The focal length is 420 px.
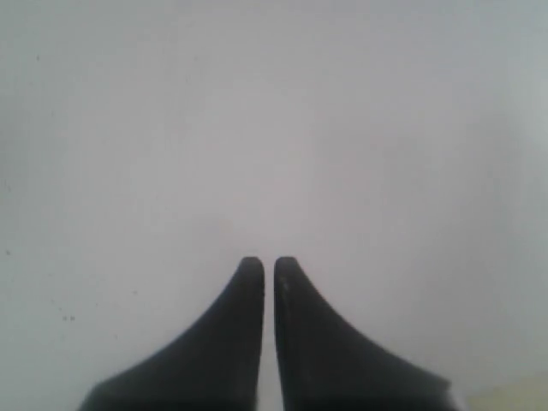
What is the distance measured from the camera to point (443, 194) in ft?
1.089

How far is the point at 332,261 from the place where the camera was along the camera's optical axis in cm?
32.0

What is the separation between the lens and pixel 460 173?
0.333 meters

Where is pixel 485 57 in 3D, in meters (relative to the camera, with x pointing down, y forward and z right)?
(-0.100, 0.331, 0.166)

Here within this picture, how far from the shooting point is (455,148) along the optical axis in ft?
1.085

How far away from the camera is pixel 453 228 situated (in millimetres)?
336

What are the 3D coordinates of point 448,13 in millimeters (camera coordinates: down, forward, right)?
(-131, 323, 133)

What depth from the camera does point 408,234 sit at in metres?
0.329

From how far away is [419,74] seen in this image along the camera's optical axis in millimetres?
321

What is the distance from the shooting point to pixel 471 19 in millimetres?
327

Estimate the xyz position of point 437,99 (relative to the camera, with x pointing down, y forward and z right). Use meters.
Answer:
(-0.066, 0.325, 0.126)

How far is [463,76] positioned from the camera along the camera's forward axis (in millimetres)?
328
